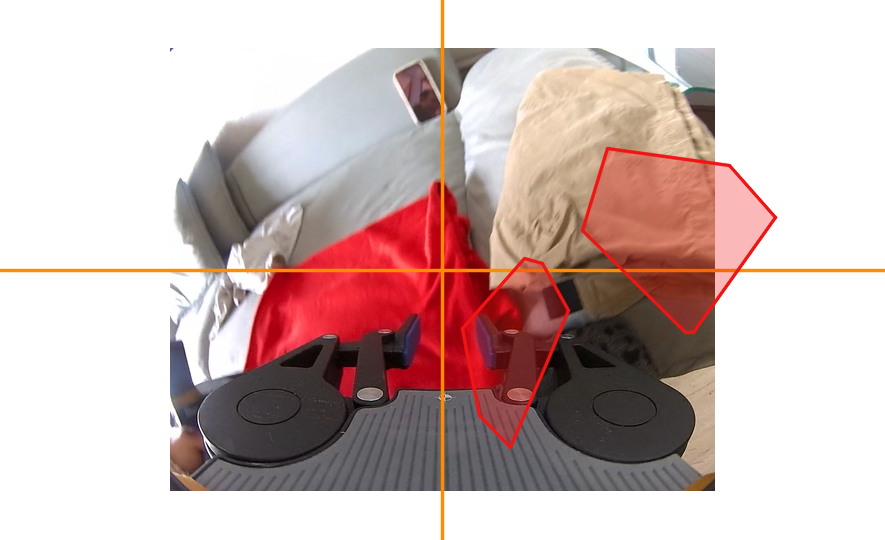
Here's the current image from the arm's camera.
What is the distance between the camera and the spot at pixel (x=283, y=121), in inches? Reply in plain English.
Seen from the camera, the spot at pixel (x=283, y=121) lies at a depth of 22.7 inches.
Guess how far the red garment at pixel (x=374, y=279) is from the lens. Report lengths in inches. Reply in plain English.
The distance from the camera to the red garment at pixel (x=374, y=279) is 11.5 inches.
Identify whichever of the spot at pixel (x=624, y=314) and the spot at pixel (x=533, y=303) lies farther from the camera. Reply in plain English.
Given the spot at pixel (x=624, y=314) and the spot at pixel (x=533, y=303), the farther one from the lens is the spot at pixel (x=533, y=303).
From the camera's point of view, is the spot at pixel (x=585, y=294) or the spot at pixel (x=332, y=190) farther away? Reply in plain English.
Comparing the spot at pixel (x=332, y=190) with the spot at pixel (x=585, y=294), the object at greater depth is the spot at pixel (x=332, y=190).
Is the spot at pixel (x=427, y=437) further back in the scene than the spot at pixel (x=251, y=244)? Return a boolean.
false
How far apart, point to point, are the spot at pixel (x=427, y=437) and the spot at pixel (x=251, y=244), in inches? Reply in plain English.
Measured in 3D, the distance from the spot at pixel (x=427, y=437) to the spot at pixel (x=251, y=244) is 26.0 inches.
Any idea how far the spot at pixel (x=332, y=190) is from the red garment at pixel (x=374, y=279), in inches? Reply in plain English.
As the crow flies, the spot at pixel (x=332, y=190) to the red garment at pixel (x=374, y=279) is 15.1 inches.
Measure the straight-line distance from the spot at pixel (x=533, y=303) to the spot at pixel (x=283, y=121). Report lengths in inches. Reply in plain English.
The segment joining the spot at pixel (x=533, y=303) and the spot at pixel (x=283, y=121) has a length of 33.2 inches.
